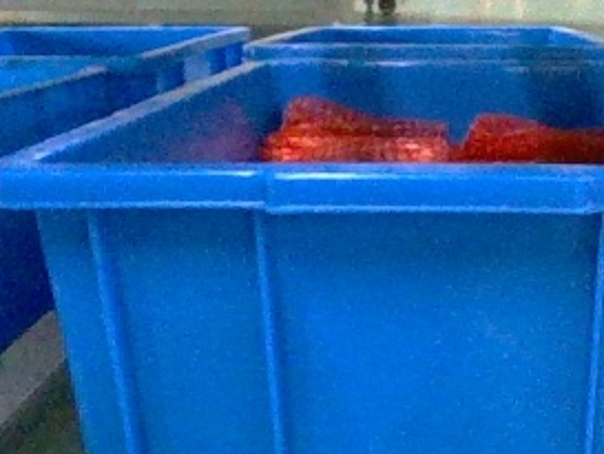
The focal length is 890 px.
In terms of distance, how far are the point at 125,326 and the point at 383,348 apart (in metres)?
0.11

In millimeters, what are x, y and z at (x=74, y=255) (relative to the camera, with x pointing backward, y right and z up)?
(-373, -89, -13)

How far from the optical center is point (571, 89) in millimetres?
781

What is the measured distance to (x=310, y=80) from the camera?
2.674ft

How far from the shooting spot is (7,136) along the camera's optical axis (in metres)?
0.64

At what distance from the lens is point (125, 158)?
0.47 m

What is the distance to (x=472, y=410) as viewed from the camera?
36.4cm

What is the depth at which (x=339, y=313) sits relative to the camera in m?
0.36

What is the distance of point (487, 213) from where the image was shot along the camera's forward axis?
1.097ft

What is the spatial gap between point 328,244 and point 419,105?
0.48 metres

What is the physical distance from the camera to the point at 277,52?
83.2 centimetres

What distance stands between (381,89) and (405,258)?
481 millimetres

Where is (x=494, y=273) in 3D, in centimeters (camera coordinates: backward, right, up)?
(-34.2, 7.5, -1.8)

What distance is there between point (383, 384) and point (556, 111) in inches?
19.38

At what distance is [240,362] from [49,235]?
89mm

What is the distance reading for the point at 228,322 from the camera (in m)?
0.37

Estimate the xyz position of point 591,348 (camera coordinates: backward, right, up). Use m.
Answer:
(-0.345, 0.117, -0.049)

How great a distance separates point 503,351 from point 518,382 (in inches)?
0.63
